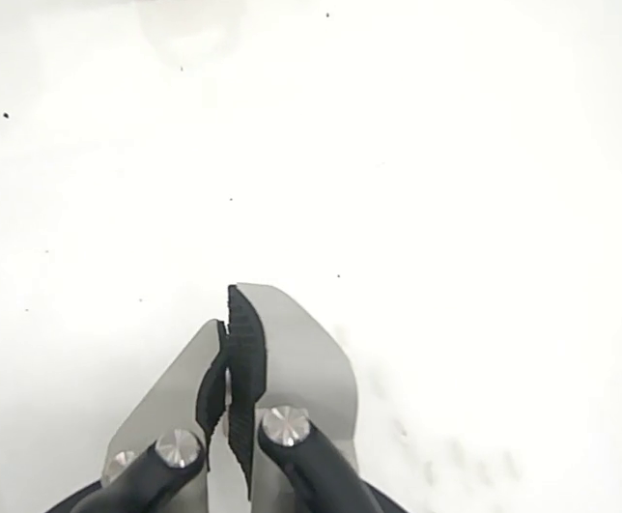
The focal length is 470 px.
1. Estimate the real-world distance between the point at <353, 55> and the point at <334, 105>.
2.8 centimeters.
2. Checking: how far is the point at <87, 73> from my camera right now?
17.4 centimeters.
3. how far away is the point at <87, 73> from the point at <150, 288>
9.2 centimeters.
4. Which has the larger depth value, the point at <150, 288> or the point at <346, 98>?
The point at <346, 98>.
5. Which object, the point at <140, 345> or the point at <353, 55>, has more distance to the camera?
The point at <353, 55>.
6. is the camera less than 11 centimeters away from the point at <312, 2>
(Y/N)
N.
7. From where this photo was taken, how far away is the point at <334, 105>?
19.7 centimeters.
